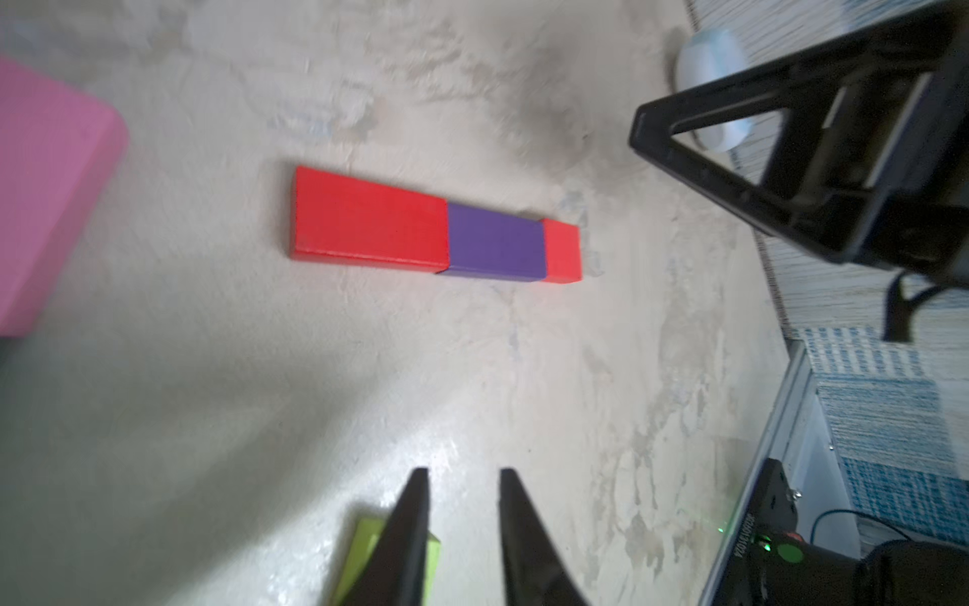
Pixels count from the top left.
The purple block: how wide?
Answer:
0.03 m.
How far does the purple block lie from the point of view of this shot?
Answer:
0.16 m.
